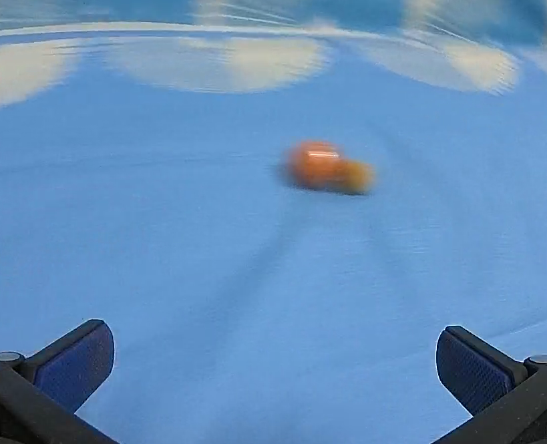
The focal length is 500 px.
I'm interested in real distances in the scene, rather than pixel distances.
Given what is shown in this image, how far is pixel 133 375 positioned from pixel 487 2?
74.7 cm

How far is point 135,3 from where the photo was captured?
57.3 centimetres

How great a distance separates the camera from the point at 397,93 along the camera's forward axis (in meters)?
0.551

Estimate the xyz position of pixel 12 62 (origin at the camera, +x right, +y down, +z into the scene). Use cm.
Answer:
(-31.4, -19.0, 52.1)

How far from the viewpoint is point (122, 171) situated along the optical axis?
0.401 m

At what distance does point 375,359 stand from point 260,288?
8.6 centimetres

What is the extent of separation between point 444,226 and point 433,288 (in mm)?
71

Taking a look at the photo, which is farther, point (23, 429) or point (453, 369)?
point (453, 369)

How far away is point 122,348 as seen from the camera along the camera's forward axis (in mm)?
273

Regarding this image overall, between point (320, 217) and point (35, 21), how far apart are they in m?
0.448

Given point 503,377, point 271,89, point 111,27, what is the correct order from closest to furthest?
point 503,377 < point 271,89 < point 111,27

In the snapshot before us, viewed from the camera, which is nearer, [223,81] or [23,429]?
[23,429]

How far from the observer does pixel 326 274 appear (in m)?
0.331

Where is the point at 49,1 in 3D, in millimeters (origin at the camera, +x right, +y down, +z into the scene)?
(-281, -274, 535)

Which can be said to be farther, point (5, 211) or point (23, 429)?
point (5, 211)

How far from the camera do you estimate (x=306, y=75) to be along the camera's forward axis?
56.1 centimetres

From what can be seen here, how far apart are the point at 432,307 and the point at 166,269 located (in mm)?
177

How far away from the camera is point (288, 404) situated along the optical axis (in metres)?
0.255

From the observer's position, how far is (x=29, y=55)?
1.740ft

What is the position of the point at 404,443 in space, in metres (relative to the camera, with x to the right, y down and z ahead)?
(0.069, 0.118, 0.241)

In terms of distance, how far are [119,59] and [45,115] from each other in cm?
13.2

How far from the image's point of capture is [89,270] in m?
0.316

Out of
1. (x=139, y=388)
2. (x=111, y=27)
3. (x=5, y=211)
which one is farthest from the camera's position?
(x=111, y=27)
